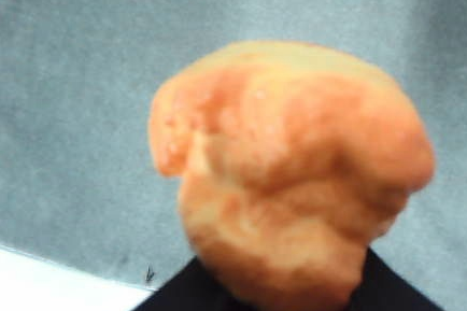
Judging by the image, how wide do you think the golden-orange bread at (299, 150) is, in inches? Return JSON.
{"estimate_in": 1.8}
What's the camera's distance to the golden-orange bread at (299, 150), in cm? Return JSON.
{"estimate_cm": 7.2}
